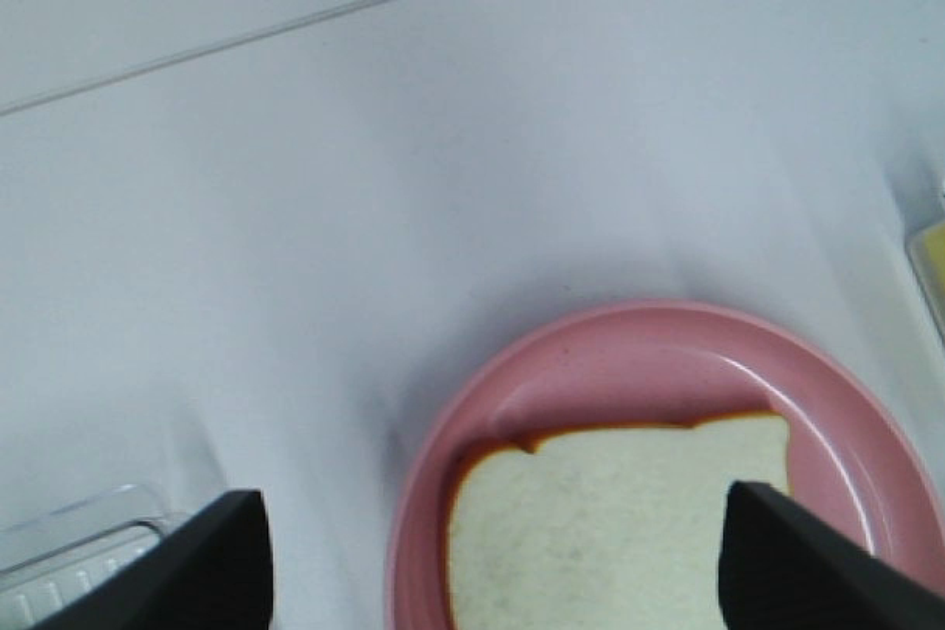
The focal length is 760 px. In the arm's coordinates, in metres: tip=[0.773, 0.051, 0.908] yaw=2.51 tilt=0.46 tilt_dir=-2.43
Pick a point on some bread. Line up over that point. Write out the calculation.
Bread: pixel (613, 576)
Spot straight below the gripper: (435, 463)
Gap right in the picture: about 0.064 m
Gap up in the picture: about -0.039 m
Picture right, in the arm's axes = (cos(yaw), sin(yaw)) = (cos(2.51), sin(2.51)) = (-0.807, 0.590)
Picture up, in the arm's axes = (-sin(yaw), cos(yaw)) = (-0.590, -0.807)
Move = gap right * picture right + gap up * picture up = 0.064 * (-0.807, 0.590) + (-0.039) * (-0.590, -0.807) = (-0.029, 0.069) m
Target = tip + move = (0.773, 0.051) + (-0.029, 0.069) = (0.744, 0.120) m
Distance to move = sqrt((-0.029)^2 + 0.069^2) = 0.075 m
Lined up to begin with (within 0.02 m)? 0.075 >= 0.02, so no
